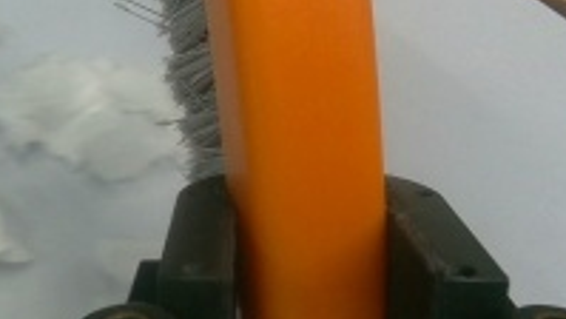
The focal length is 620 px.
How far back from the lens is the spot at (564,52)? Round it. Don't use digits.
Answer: Thirty-one centimetres.
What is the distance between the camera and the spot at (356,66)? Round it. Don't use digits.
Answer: Eight centimetres.
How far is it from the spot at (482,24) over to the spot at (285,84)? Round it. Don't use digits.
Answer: Twenty-five centimetres.
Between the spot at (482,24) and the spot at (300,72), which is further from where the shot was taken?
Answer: The spot at (482,24).
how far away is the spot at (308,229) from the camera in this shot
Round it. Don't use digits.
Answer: Nine centimetres.
